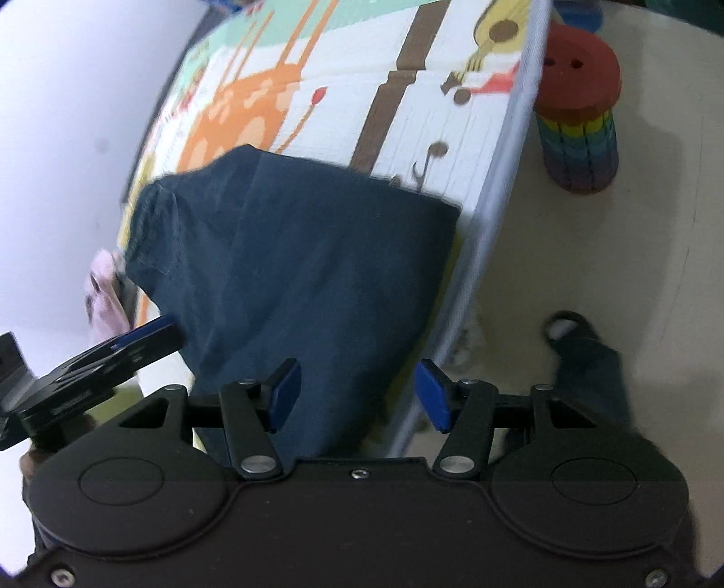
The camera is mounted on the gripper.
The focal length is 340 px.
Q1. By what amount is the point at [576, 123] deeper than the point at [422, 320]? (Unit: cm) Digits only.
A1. 30.4

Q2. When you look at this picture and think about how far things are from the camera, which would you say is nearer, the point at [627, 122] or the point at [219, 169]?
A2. point at [219, 169]

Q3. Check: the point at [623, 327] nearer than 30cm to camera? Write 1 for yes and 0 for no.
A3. 0

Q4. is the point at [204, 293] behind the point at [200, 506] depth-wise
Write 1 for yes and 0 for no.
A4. 1

